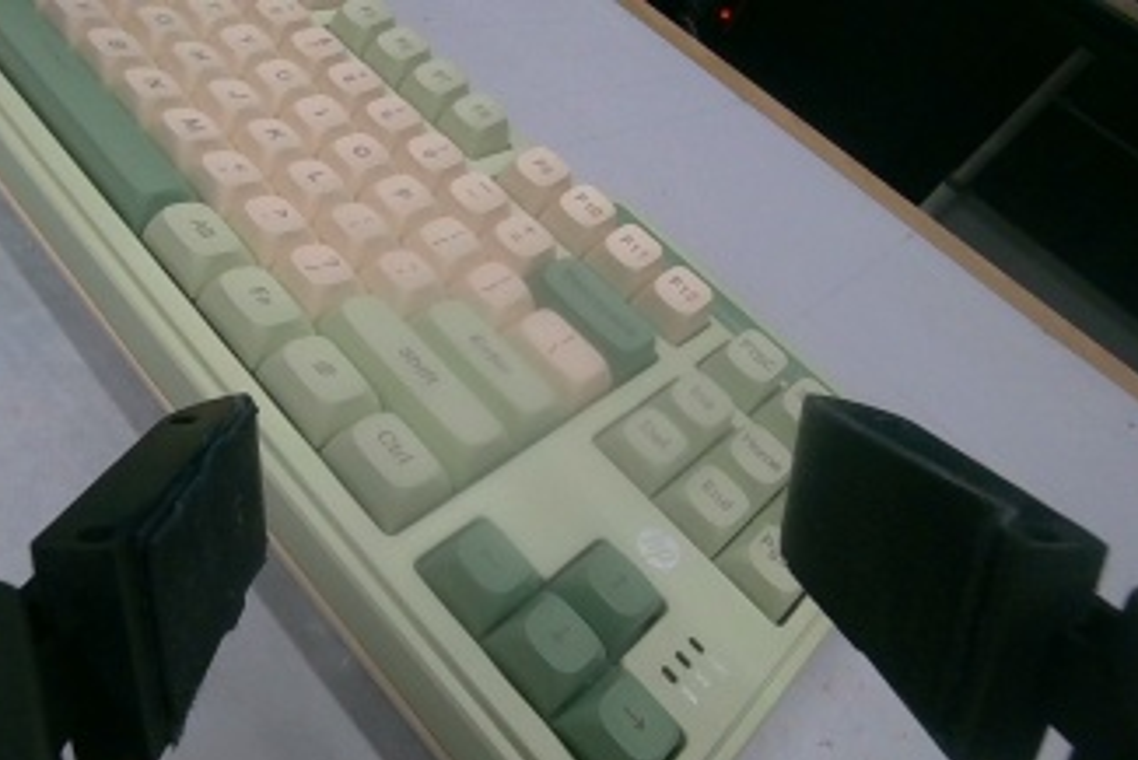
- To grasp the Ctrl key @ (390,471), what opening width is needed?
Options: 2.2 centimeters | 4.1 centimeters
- 2.2 centimeters
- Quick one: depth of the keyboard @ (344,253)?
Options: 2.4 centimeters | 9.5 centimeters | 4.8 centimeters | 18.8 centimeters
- 18.8 centimeters
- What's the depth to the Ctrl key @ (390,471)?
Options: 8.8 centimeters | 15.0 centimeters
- 15.0 centimeters
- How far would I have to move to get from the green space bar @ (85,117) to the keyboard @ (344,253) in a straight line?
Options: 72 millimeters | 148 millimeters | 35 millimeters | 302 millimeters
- 72 millimeters
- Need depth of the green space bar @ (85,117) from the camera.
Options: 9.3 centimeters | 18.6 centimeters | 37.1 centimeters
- 18.6 centimeters
